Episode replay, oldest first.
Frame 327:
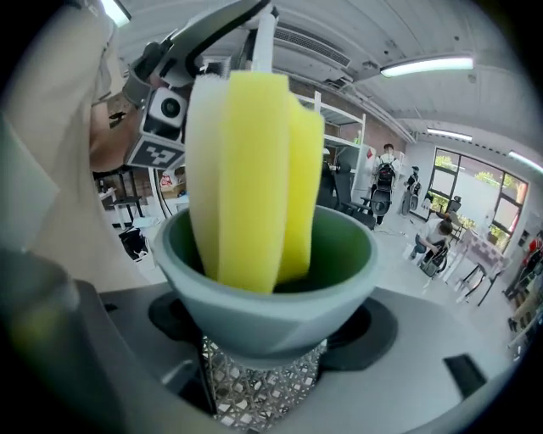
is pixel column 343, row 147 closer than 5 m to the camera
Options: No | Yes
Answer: Yes
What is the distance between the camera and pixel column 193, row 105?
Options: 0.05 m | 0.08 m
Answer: 0.08 m
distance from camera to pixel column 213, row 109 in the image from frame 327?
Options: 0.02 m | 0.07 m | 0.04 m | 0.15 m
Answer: 0.07 m
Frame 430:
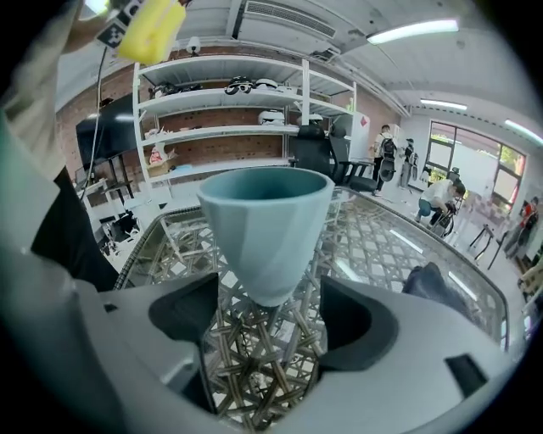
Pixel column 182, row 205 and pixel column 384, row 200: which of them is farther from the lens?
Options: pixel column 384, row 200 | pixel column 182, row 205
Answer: pixel column 384, row 200
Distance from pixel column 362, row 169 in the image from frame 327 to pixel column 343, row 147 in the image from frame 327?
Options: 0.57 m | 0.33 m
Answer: 0.57 m
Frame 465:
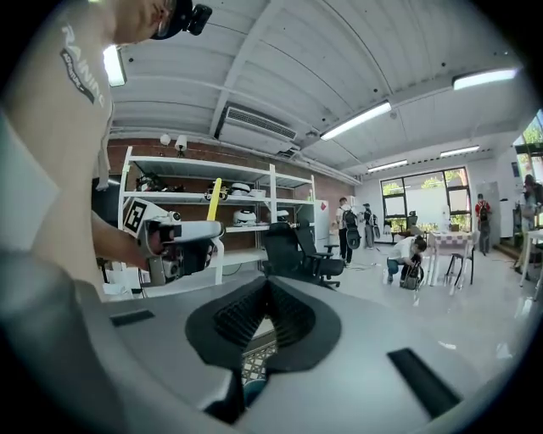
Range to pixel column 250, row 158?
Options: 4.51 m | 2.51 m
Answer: 2.51 m
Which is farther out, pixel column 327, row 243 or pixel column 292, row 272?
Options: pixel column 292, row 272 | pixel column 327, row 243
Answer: pixel column 327, row 243
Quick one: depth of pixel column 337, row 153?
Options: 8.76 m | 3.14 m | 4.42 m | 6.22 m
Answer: 3.14 m
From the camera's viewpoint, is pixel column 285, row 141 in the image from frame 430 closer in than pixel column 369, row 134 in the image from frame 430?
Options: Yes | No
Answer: Yes
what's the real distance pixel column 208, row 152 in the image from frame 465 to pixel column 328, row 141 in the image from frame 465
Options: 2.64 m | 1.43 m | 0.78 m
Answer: 2.64 m
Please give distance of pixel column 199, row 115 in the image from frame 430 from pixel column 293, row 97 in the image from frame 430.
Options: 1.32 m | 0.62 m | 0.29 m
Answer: 1.32 m
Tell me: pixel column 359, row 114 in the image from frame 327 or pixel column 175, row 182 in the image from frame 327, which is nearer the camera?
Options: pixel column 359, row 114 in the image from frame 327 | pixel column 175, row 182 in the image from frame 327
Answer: pixel column 175, row 182 in the image from frame 327
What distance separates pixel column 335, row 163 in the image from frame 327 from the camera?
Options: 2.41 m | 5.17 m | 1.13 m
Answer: 2.41 m
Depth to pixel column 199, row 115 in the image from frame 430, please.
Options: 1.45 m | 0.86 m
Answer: 1.45 m
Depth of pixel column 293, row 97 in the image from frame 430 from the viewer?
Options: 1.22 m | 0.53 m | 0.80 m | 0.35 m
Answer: 1.22 m
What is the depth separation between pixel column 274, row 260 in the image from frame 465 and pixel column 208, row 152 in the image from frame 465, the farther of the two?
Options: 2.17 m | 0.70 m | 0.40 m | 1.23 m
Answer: 0.40 m
